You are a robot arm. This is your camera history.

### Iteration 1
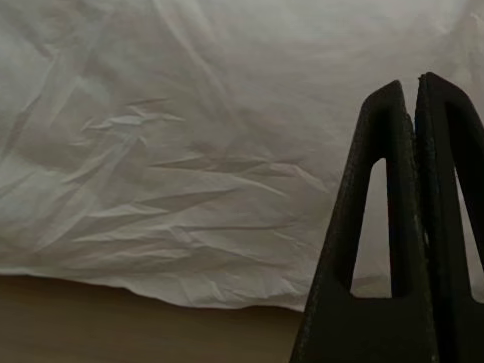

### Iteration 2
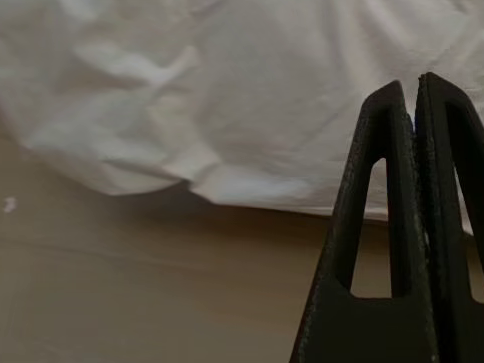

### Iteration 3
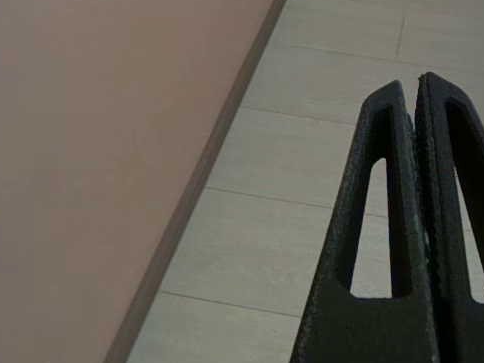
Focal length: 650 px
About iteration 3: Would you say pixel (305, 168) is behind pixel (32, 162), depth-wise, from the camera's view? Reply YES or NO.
YES
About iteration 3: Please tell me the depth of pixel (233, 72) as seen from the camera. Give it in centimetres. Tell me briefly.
Around 118 centimeters.
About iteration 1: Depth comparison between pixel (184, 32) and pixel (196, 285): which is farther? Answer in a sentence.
Pixel (196, 285) is the more distant one.
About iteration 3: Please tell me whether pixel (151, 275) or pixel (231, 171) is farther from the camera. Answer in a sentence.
Pixel (231, 171) is more distant.
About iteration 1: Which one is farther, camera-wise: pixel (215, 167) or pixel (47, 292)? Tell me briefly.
Pixel (47, 292), by depth.
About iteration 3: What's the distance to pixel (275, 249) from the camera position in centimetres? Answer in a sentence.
I'd estimate 101 centimeters.
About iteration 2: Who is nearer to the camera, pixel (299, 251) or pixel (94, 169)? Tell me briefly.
Pixel (94, 169), it seems.
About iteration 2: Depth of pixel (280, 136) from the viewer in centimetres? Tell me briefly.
71 centimeters from the camera.
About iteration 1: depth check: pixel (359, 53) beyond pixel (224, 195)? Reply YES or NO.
NO
